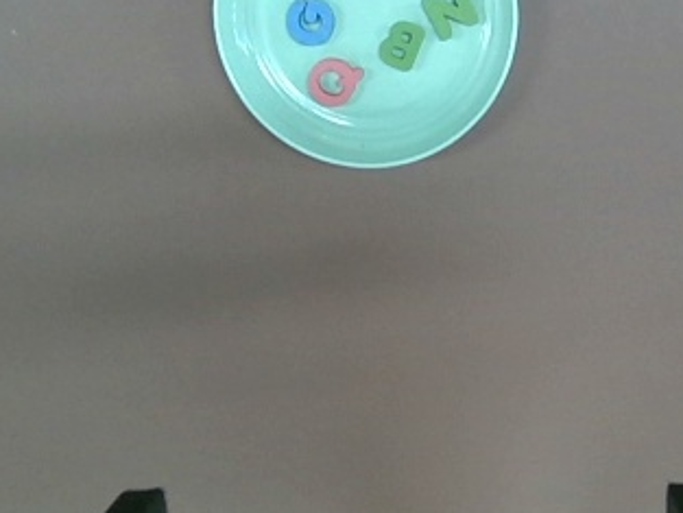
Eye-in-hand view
the point at (646,503) camera range: 655 millimetres.
the point at (332,452) distance from viewpoint: 675 millimetres.
the point at (387,481) depth estimate: 677 millimetres.
the point at (662,18) camera depth: 541 millimetres.
more distant: the point at (332,507) or the point at (199,79): The point at (332,507).
3D distance between the point at (199,79) and the point at (662,18): 322 millimetres.
camera range to the point at (86,321): 667 millimetres.
